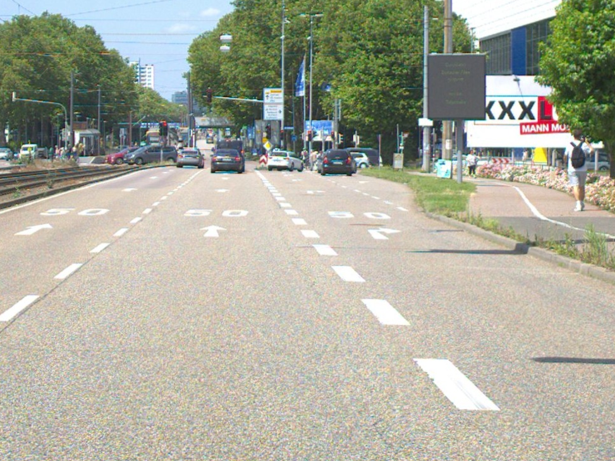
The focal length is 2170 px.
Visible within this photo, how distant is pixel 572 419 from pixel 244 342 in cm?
479

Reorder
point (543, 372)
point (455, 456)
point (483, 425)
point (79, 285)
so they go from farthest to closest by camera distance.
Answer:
point (79, 285) > point (543, 372) > point (483, 425) > point (455, 456)

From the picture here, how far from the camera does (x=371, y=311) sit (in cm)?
2019

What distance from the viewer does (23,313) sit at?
19.0 meters

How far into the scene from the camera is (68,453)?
10757mm

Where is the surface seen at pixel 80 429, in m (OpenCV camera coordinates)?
(-1.23, 1.07, 11.76)

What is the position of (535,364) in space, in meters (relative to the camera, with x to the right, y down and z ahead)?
(1.64, 0.96, 15.68)

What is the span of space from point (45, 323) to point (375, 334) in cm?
285

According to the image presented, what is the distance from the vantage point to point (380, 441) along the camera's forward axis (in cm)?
1152

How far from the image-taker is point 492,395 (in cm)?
1370

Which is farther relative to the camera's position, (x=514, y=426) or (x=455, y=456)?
(x=514, y=426)

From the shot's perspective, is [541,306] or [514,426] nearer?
[514,426]

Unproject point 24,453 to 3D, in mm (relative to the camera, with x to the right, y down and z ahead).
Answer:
(-1433, 1123, 10986)

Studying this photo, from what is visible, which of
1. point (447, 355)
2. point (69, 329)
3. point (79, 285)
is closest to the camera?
point (447, 355)

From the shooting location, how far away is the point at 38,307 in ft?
65.3

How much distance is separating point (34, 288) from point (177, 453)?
12.1 metres

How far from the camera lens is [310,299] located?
21.8 m

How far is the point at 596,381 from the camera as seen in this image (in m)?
14.8

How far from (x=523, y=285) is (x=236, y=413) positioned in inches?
493

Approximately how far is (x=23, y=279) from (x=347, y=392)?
1098 centimetres

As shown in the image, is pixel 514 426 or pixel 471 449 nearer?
pixel 471 449

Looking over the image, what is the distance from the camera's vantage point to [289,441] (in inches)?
449

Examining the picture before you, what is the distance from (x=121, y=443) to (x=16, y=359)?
14.2ft
